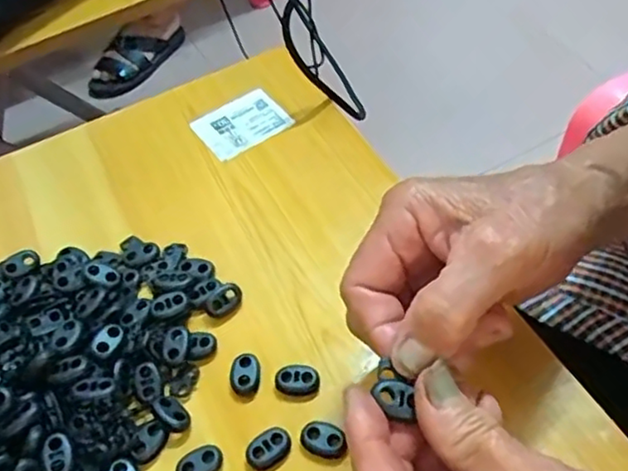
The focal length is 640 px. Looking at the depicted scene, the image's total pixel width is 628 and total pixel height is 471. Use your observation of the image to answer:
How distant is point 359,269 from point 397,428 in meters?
0.066

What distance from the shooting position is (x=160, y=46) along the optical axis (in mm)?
1294

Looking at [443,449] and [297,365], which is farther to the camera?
[297,365]

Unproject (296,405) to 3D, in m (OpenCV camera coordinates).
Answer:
(-0.009, 0.083, 0.313)

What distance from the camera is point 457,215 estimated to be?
0.841 ft

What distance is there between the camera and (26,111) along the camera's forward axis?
115.6 centimetres

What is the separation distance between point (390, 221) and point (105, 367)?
0.165m

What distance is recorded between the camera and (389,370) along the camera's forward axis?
0.249 m

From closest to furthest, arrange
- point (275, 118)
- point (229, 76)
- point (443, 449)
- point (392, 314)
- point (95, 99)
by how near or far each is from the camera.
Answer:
point (443, 449) < point (392, 314) < point (275, 118) < point (229, 76) < point (95, 99)

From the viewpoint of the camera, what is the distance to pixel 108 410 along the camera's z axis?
1.005 ft

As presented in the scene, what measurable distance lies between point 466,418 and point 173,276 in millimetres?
188

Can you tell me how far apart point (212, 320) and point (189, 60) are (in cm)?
109.9

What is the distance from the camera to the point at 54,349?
31.9 cm

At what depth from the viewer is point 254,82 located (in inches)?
20.25

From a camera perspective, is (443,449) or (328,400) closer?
(443,449)

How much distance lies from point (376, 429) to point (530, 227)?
95 mm

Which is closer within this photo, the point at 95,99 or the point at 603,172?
the point at 603,172

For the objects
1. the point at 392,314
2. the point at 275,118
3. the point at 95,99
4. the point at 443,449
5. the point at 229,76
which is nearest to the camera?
the point at 443,449

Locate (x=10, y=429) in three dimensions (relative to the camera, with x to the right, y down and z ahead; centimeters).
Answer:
(-14.1, 9.0, 29.6)

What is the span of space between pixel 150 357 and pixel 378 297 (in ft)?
0.436

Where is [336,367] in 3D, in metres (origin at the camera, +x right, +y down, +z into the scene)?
(0.011, 0.067, 0.323)

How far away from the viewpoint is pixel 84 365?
1.034ft

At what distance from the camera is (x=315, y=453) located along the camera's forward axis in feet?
0.979
